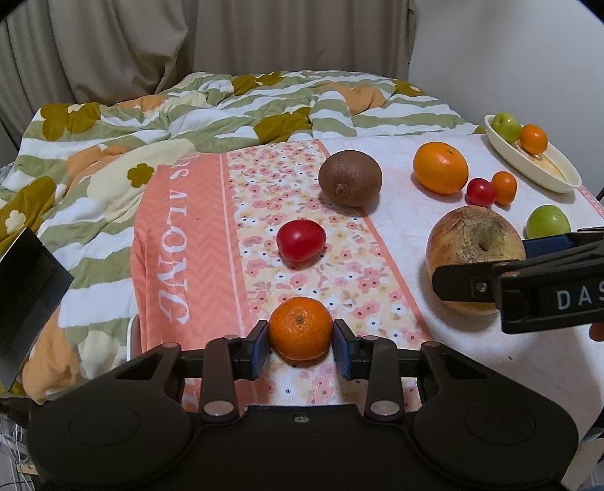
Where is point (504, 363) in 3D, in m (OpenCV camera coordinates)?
(0.141, 0.070, 0.151)

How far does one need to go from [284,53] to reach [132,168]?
3.368ft

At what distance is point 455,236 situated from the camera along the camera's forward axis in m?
0.150

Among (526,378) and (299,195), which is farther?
(299,195)

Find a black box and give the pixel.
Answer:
[26, 302]

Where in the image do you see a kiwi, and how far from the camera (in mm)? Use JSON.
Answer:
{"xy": [349, 178], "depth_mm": 213}

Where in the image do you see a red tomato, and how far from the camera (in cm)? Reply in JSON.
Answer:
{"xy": [301, 241], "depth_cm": 18.9}

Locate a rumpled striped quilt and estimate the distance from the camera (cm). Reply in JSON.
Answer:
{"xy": [211, 113], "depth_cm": 70.9}

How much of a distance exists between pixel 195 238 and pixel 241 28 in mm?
1302

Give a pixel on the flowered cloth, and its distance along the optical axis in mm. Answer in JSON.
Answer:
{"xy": [189, 242], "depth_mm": 207}

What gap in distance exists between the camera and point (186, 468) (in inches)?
1.60

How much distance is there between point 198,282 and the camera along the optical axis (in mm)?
189

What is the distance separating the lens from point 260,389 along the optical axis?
0.483 ft

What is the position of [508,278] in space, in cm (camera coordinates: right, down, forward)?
(7.4, 0.5, 8.1)

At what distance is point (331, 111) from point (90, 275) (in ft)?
2.265

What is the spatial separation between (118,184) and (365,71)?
4.578ft

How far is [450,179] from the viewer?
0.762ft

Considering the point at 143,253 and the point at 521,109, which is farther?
the point at 521,109

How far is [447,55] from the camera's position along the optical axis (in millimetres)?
878

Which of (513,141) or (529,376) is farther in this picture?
(513,141)

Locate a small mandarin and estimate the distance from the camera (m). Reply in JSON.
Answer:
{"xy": [301, 328], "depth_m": 0.137}

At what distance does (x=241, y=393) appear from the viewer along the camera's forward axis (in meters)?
0.145

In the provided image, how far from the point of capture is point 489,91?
77.7 cm
